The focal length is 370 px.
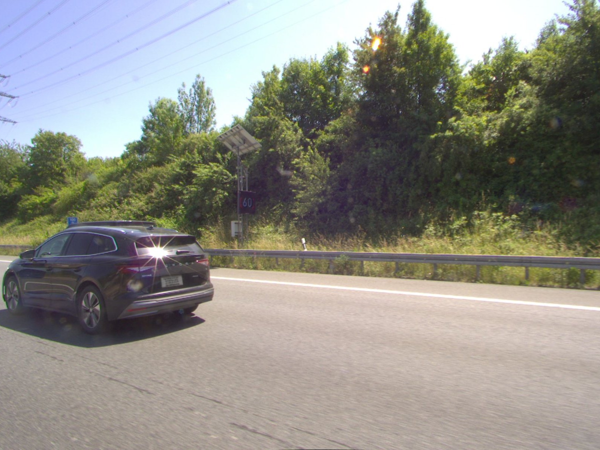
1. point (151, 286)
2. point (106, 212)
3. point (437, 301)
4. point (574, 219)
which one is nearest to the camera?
point (151, 286)

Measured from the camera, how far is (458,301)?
7.90 meters

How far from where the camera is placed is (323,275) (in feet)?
43.3

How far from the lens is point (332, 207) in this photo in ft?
60.5

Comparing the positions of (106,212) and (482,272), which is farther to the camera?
(106,212)

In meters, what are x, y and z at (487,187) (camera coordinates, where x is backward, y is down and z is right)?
(-16.48, -1.64, 8.61)

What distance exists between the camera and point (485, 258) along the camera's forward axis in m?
11.0

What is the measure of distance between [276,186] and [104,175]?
24067 millimetres

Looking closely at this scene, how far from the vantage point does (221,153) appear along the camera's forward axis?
28326mm

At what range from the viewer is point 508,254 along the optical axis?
1221 centimetres

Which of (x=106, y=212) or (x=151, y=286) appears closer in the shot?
(x=151, y=286)

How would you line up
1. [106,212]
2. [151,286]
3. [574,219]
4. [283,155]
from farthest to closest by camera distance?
[106,212], [283,155], [574,219], [151,286]

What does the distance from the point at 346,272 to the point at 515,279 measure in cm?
552

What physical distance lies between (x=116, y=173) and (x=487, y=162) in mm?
32812

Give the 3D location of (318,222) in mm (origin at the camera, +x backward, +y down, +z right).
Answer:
(-19353, -120, 1021)

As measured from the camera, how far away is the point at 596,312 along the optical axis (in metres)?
6.60

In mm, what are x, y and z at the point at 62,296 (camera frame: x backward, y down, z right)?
(-6090, 1103, -3783)

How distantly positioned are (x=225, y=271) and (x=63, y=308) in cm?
874

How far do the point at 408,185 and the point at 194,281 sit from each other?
47.9 feet

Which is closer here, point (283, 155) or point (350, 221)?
point (350, 221)

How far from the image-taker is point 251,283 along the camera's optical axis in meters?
11.3

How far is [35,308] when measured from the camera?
742 cm

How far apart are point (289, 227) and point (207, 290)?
14332 millimetres
